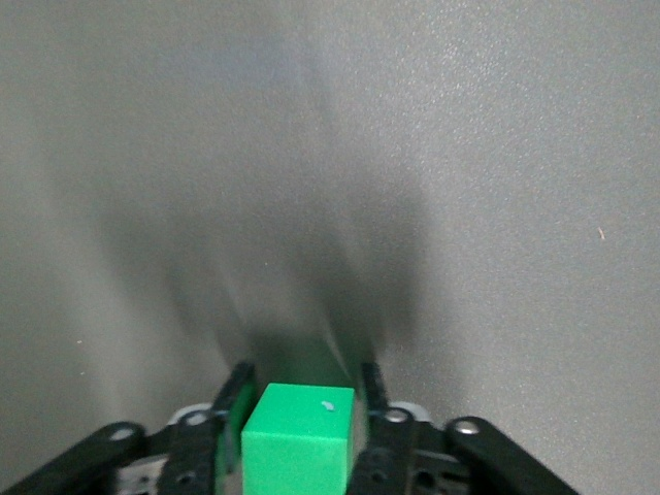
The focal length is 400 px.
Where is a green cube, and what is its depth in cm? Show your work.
Pixel: (301, 435)
Opposite edges: (241, 438), (352, 438)
Size in the image = 352 - 241 = 111 px
Physical size ≈ 3.5 cm
Depth = focal length × physical size / size in the image = 400 × 3.5 / 111 = 12.6 cm
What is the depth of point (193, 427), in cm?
11.3
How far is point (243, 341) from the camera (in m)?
0.155
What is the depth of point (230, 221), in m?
0.149
